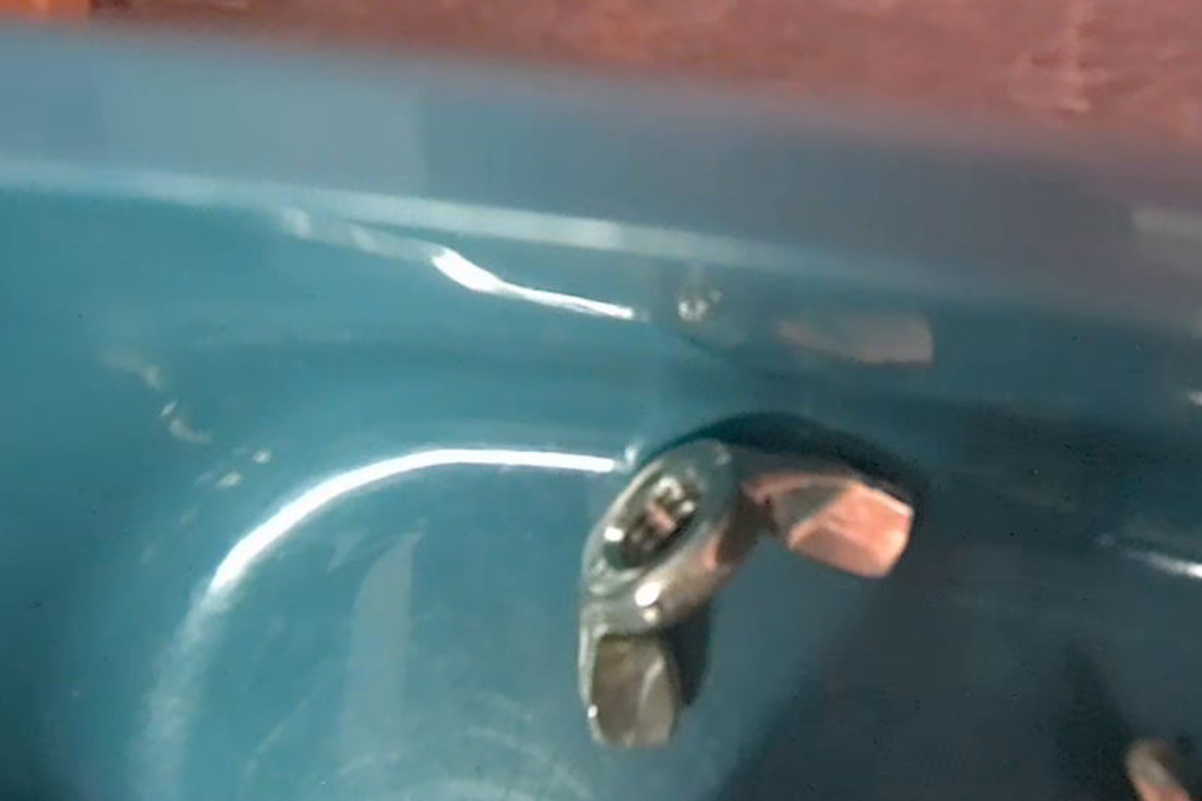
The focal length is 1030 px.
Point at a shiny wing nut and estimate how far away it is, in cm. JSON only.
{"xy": [709, 495], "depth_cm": 8.8}
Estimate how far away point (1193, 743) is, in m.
0.092
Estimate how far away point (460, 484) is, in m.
0.095
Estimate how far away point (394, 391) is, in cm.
9.0
